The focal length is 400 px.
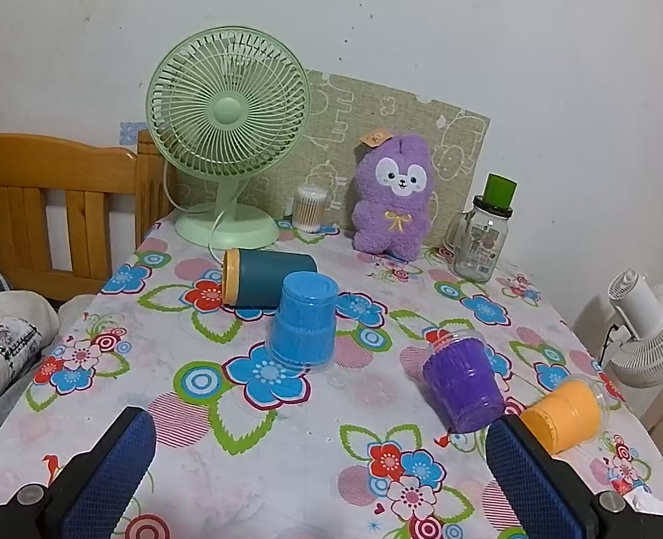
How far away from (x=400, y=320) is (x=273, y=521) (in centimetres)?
32.5

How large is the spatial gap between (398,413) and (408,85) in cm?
57.3

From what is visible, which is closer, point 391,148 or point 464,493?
point 464,493

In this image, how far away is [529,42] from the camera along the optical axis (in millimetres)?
627

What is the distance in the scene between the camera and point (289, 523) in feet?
0.773

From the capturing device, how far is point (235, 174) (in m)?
0.539

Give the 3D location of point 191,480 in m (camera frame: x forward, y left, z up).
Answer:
(0.249, 0.102, -0.153)

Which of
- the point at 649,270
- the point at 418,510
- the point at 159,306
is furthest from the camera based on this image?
the point at 649,270

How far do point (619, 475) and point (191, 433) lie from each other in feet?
1.451

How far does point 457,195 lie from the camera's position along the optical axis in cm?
76.7

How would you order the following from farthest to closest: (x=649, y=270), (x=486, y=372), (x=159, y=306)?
(x=649, y=270), (x=159, y=306), (x=486, y=372)

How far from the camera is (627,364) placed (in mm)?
730

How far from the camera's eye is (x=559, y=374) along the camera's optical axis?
46.8cm

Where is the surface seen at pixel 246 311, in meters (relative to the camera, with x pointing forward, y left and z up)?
(0.464, 0.101, -0.049)

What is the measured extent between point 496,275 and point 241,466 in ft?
2.073

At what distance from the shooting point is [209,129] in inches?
18.58

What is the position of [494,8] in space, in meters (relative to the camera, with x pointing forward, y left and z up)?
(0.598, -0.313, 0.505)

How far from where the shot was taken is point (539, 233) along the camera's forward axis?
2.663 feet

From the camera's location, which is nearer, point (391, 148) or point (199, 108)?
point (199, 108)

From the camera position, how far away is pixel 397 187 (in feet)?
2.167

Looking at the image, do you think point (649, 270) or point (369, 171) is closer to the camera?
point (369, 171)

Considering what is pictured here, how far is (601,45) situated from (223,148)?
2.670 feet

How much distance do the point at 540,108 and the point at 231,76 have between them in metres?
0.605
